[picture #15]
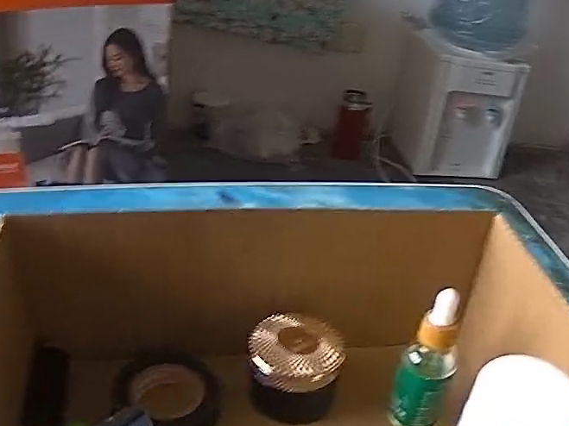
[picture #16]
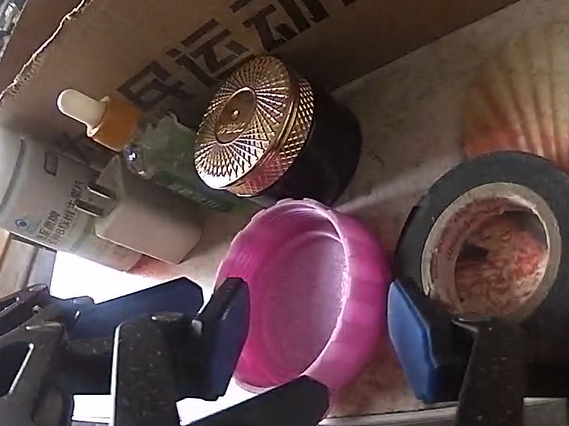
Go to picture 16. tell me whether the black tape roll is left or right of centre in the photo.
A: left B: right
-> B
